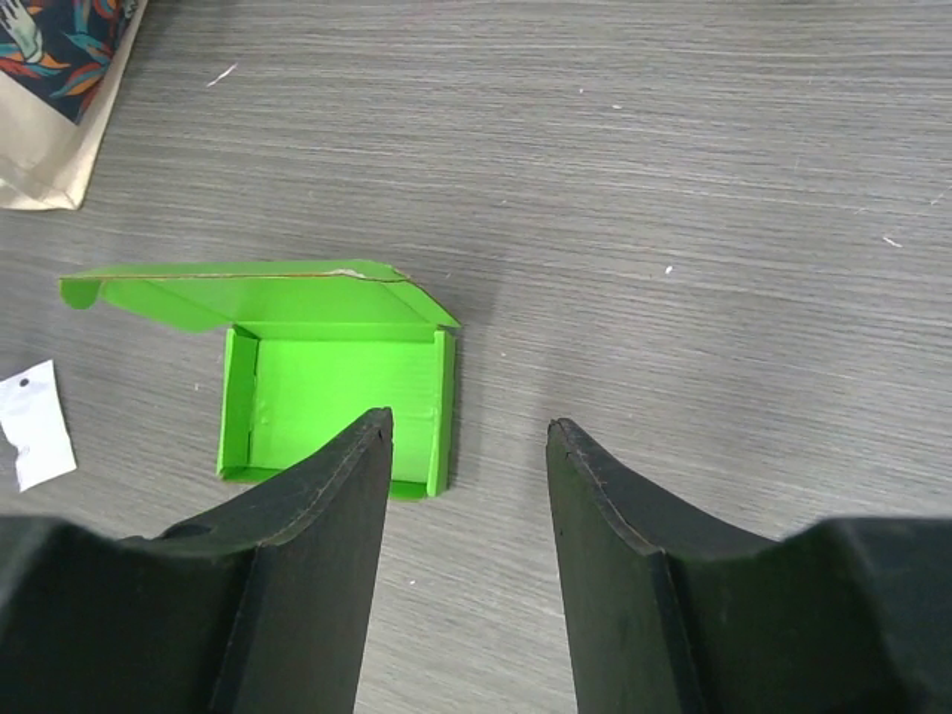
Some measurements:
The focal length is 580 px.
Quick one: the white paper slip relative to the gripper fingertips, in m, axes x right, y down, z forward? -0.295, 0.022, 0.235
